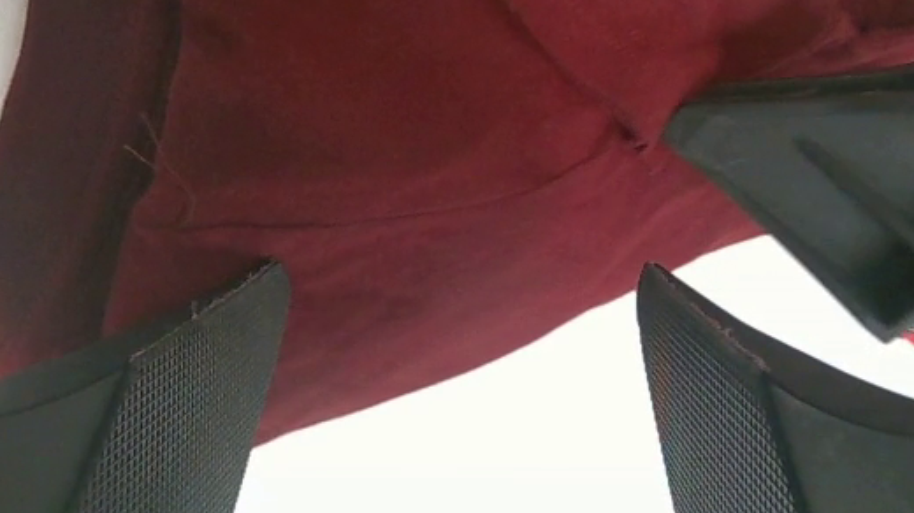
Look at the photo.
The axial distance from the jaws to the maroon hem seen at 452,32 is 0.04 m.
